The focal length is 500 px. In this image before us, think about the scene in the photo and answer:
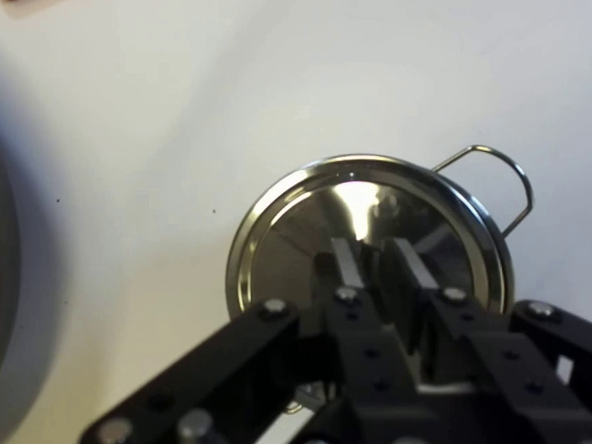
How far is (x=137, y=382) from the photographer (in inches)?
11.00

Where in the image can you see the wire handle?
(528, 192)

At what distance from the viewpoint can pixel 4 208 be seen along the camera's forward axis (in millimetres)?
237

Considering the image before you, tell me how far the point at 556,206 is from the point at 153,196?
201mm

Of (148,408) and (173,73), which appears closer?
(148,408)

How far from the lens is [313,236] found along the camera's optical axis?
0.203 meters

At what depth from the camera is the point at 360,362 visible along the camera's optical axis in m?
0.095

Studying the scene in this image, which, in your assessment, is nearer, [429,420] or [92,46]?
[429,420]

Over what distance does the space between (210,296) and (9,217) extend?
0.356ft

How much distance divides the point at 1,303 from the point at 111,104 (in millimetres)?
115

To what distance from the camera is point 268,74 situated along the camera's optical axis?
250mm

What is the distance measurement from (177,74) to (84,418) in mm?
206

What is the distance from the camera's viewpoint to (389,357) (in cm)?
9.8

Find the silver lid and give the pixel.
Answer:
[317,225]

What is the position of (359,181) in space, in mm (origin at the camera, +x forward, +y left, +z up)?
(198, -25, 16)

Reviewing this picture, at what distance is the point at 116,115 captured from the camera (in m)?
0.265

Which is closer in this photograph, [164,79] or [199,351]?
[199,351]

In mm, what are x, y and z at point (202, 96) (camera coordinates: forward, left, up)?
(256, 49, 65)

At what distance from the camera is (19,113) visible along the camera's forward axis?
0.897ft
